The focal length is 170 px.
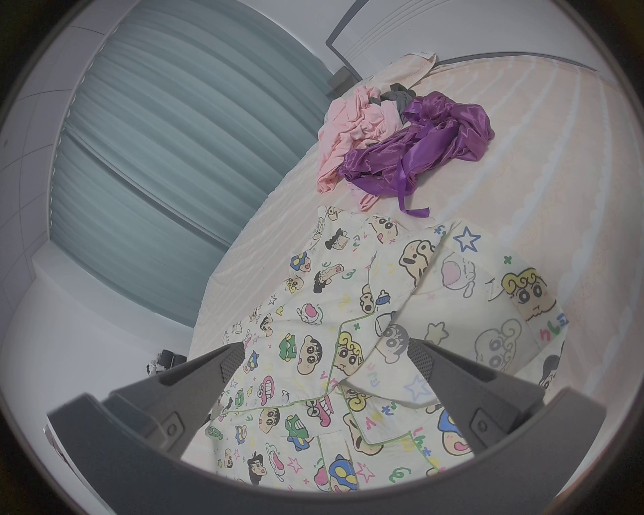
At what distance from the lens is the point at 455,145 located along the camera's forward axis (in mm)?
189

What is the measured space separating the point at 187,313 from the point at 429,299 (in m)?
2.641

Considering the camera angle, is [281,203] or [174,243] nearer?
[281,203]

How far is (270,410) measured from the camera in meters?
0.209

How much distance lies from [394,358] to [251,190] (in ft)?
4.934

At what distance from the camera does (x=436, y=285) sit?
151 mm

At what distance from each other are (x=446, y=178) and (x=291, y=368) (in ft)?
1.164

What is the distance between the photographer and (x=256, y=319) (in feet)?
1.202

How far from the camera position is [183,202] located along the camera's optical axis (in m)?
1.201

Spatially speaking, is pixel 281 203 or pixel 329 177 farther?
pixel 281 203

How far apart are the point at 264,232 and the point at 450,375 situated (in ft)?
2.412

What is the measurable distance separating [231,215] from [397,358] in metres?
1.591

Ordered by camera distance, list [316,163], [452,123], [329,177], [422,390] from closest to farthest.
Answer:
[422,390]
[452,123]
[329,177]
[316,163]

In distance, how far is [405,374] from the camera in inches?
5.25

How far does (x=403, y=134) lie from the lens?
0.269m

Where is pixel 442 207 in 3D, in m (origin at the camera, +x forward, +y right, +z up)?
(0.191, 0.153, 0.064)

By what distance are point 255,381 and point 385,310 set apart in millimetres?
277

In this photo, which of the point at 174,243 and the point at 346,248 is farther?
the point at 174,243

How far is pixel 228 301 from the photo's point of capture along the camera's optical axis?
625mm

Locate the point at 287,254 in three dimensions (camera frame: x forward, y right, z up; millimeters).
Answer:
(435, -88, 9)

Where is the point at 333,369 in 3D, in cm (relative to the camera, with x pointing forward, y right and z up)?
(17.9, 1.3, -13.0)

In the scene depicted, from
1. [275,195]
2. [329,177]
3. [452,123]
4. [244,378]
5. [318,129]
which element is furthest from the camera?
[318,129]

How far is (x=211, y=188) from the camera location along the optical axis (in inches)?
48.27
